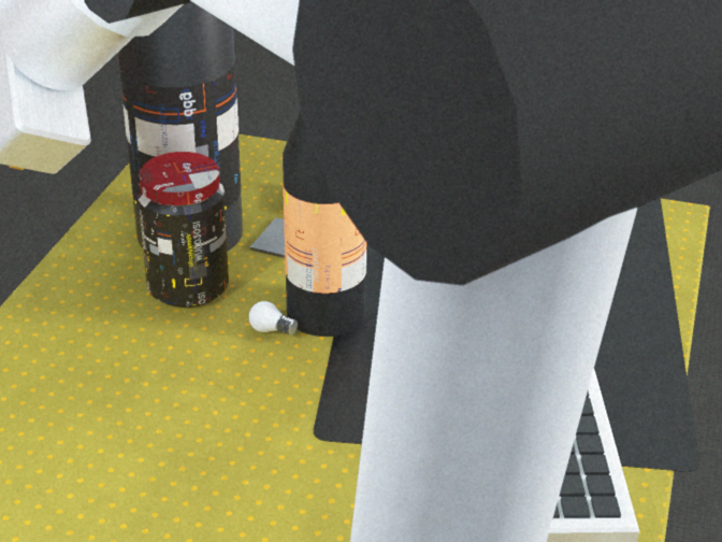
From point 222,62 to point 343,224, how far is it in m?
0.163

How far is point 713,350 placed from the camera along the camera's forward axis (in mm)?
2378

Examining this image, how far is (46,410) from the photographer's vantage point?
896mm

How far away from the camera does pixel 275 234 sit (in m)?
1.078

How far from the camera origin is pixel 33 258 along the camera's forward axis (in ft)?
8.539

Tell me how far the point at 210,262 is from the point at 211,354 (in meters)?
0.072

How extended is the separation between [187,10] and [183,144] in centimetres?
10.8

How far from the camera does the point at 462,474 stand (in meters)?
0.453

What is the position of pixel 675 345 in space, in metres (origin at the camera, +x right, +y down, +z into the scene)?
(0.233, 0.055, 0.963)

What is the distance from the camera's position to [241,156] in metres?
1.193

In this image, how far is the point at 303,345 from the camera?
0.959 m

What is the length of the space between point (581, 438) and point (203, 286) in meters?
0.311

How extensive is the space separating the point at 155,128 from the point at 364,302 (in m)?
0.206

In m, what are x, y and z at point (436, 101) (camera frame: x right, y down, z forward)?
(0.020, -0.045, 0.347)

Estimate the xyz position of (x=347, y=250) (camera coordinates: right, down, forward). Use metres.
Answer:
(-0.010, -0.015, 0.930)

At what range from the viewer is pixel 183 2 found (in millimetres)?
710

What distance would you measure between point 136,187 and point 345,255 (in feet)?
0.662

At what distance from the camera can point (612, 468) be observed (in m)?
0.832
